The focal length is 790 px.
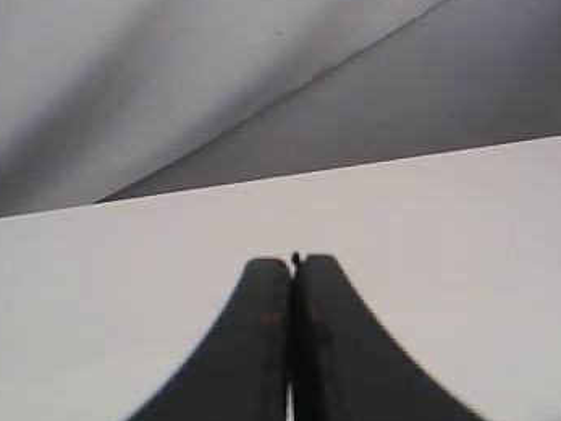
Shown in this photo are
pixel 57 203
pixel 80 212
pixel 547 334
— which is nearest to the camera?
pixel 547 334

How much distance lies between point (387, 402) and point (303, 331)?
2.2 cm

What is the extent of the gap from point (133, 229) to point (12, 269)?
3.82 inches

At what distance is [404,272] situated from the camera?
0.558 meters

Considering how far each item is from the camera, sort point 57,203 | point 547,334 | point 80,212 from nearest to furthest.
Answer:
point 547,334 → point 80,212 → point 57,203

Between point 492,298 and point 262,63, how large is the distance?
16.34 inches

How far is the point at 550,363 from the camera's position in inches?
18.21

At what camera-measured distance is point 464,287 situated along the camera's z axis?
0.536 meters

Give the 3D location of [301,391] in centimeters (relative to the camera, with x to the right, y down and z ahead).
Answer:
(0.3, 2.3, 10.3)

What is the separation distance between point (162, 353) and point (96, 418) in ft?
0.198

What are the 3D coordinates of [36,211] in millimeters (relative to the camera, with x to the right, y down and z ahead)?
(-253, 0, 831)

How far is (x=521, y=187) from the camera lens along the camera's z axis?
0.665m

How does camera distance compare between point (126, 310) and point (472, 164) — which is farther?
point (472, 164)

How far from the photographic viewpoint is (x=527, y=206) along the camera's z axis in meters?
0.632

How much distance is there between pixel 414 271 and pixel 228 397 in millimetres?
491

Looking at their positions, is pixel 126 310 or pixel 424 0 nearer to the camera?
pixel 126 310

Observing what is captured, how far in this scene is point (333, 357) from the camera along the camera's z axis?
8.8 cm

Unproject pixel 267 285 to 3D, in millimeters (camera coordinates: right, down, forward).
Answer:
(-2, 10, 106)

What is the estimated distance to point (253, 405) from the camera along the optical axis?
0.254 ft

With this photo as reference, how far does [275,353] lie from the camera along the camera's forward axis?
0.089 meters

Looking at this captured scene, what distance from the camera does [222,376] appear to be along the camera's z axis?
0.084 meters

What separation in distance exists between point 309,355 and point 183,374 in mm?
16

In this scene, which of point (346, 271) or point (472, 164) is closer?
point (346, 271)
